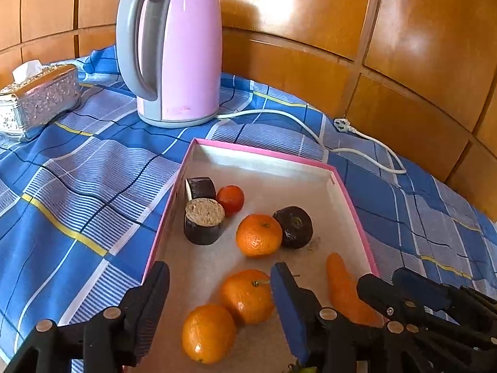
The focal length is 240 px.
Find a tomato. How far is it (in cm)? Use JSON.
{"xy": [230, 197], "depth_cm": 22.4}
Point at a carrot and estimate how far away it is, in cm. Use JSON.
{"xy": [342, 284], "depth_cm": 17.4}
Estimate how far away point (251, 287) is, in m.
0.148
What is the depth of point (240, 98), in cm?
48.3
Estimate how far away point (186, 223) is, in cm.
19.7
